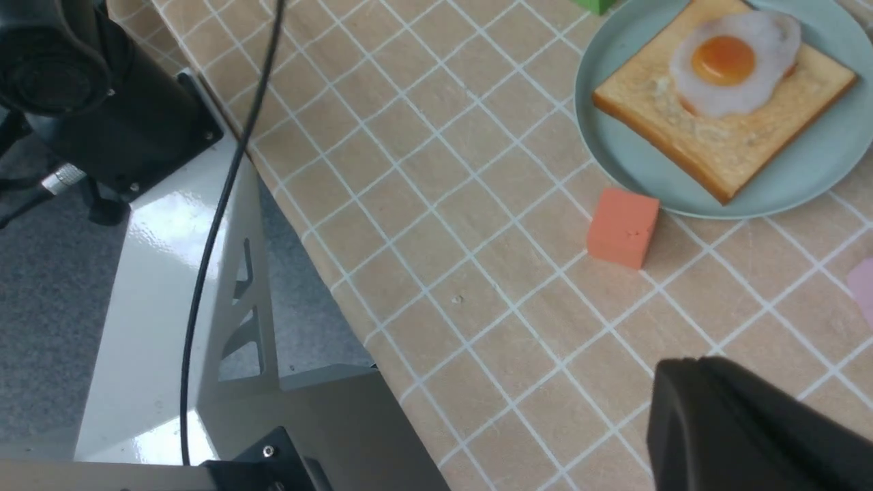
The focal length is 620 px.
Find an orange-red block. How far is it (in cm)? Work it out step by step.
Position in the image: (625, 215)
Edge pixels: (612, 261), (631, 193)
Size in pixels = √((631 − 612)² + (261 − 193)²) = 71 px
Actual size ≈ 4.4 cm
Distance = focal length × actual size / size in pixels = 620 × 4.4 / 71 = 38.4 cm
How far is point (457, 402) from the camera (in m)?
0.40
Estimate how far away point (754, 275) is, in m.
0.38
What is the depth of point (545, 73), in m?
0.46
